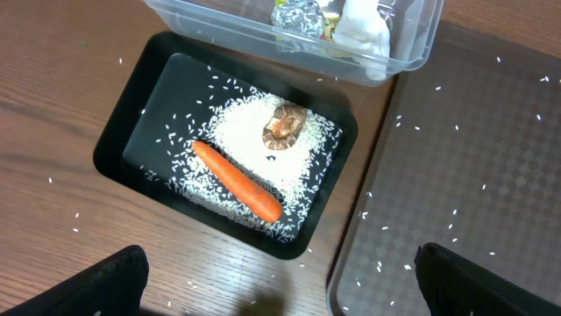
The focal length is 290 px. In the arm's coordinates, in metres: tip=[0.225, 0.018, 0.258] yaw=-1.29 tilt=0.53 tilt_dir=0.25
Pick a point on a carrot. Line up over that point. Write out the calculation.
Carrot: at (250, 193)
Where the gripper would land: (278, 202)
Offset right in the picture ≈ -0.033 m
Offset up in the picture ≈ 0.011 m
Picture right, in the arm's axes = (cos(yaw), sin(yaw)) = (cos(-1.29), sin(-1.29)) = (0.277, -0.961)
Picture up, in the arm's axes = (-sin(yaw), cos(yaw)) = (0.961, 0.277)
Move = offset right * picture right + offset up * picture up = -0.033 * (0.277, -0.961) + 0.011 * (0.961, 0.277) = (0.001, 0.035) m
Target = tip + move = (0.225, 0.018) + (0.001, 0.035) = (0.226, 0.053) m
Distance to move = sqrt(0.001^2 + 0.035^2) = 0.035 m
Lined up already (within 0.02 m)? 0.035 >= 0.02, so no
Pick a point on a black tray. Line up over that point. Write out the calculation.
Black tray: at (168, 44)
Where the gripper would land: (278, 202)
Offset right in the picture ≈ -0.142 m
Offset up in the picture ≈ 0.199 m
Picture right, in the arm's axes = (cos(yaw), sin(yaw)) = (cos(-1.29), sin(-1.29)) = (0.277, -0.961)
Picture up, in the arm's axes = (-sin(yaw), cos(yaw)) = (0.961, 0.277)
Move = offset right * picture right + offset up * picture up = -0.142 * (0.277, -0.961) + 0.199 * (0.961, 0.277) = (0.152, 0.192) m
Target = tip + move = (0.225, 0.018) + (0.152, 0.192) = (0.377, 0.210) m
Distance to move = sqrt(0.152^2 + 0.192^2) = 0.245 m
Lined up already (within 0.02 m)? 0.245 >= 0.02, so no
